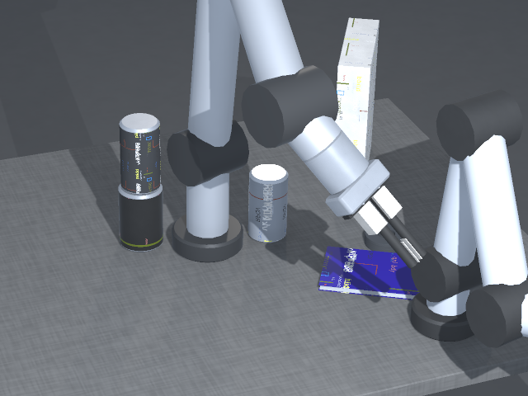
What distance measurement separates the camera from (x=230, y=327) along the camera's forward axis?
2.442m

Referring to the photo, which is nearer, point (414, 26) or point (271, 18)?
point (271, 18)

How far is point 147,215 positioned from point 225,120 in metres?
0.222

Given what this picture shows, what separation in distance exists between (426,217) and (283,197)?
28.4 cm

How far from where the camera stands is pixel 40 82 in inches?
208.81

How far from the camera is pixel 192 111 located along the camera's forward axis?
2498 millimetres

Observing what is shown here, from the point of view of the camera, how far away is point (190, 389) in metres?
2.302

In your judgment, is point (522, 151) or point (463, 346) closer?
point (463, 346)

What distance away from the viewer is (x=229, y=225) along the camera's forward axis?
264.2 centimetres

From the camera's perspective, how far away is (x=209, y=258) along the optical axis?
2.596m

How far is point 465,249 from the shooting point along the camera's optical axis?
2357 mm

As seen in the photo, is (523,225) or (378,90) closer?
(523,225)

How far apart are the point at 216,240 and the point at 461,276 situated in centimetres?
44.4

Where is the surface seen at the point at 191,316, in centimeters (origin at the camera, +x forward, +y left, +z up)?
(246.7, 11.4, -18.7)

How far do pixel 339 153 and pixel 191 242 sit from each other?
511mm

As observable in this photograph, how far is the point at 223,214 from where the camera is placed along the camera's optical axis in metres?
2.600

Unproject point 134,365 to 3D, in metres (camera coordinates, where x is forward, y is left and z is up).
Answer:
(2.350, 0.196, -0.253)
